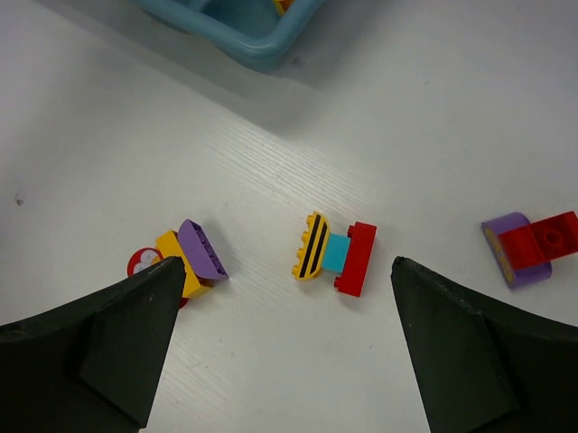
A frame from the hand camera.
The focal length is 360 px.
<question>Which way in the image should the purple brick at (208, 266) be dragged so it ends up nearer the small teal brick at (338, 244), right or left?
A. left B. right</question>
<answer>B</answer>
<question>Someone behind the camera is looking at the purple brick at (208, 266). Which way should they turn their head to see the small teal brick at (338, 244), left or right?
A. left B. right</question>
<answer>B</answer>
